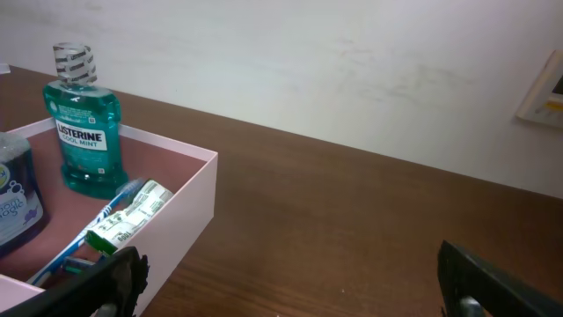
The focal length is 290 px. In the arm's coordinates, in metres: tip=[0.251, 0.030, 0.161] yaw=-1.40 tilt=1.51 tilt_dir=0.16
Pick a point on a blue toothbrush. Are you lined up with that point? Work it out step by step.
Blue toothbrush: pixel (132, 187)
Spot straight below the gripper: below the image
Offset right in the image ≈ -0.152 m
Offset up in the image ≈ 0.211 m
Image right, in the arm's axes = (cos(yaw), sin(yaw)) = (cos(-1.40), sin(-1.40)) = (0.170, -0.985)
Image up, in the arm's axes = (-sin(yaw), cos(yaw)) = (0.985, 0.170)
Move = offset right * image right + offset up * image up = -0.152 * (0.170, -0.985) + 0.211 * (0.985, 0.170) = (0.182, 0.186) m
New position = tip + move = (0.251, 0.030) + (0.182, 0.186) = (0.433, 0.216) m
Distance to move = sqrt(0.182^2 + 0.186^2) = 0.260 m
Lined up (within 0.02 m)? 0.260 >= 0.02, so no
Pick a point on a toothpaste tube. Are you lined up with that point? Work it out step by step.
Toothpaste tube: pixel (108, 236)
Spot straight below the gripper: below the image
Offset right in the image ≈ -0.134 m
Offset up in the image ≈ 0.125 m
Image right, in the arm's axes = (cos(yaw), sin(yaw)) = (cos(-1.40), sin(-1.40)) = (0.170, -0.985)
Image up, in the arm's axes = (-sin(yaw), cos(yaw)) = (0.985, 0.170)
Move = offset right * image right + offset up * image up = -0.134 * (0.170, -0.985) + 0.125 * (0.985, 0.170) = (0.100, 0.153) m
New position = tip + move = (0.251, 0.030) + (0.100, 0.153) = (0.351, 0.183) m
Distance to move = sqrt(0.100^2 + 0.153^2) = 0.183 m
Lined up (within 0.02 m)? 0.183 >= 0.02, so no
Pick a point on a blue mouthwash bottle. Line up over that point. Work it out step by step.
Blue mouthwash bottle: pixel (83, 105)
Spot straight below the gripper: below the image
Offset right in the image ≈ -0.196 m
Offset up in the image ≈ 0.210 m
Image right, in the arm's axes = (cos(yaw), sin(yaw)) = (cos(-1.40), sin(-1.40)) = (0.170, -0.985)
Image up, in the arm's axes = (-sin(yaw), cos(yaw)) = (0.985, 0.170)
Move = offset right * image right + offset up * image up = -0.196 * (0.170, -0.985) + 0.210 * (0.985, 0.170) = (0.174, 0.229) m
New position = tip + move = (0.251, 0.030) + (0.174, 0.229) = (0.425, 0.259) m
Distance to move = sqrt(0.174^2 + 0.229^2) = 0.288 m
Lined up already (within 0.02 m)? 0.288 >= 0.02, so no
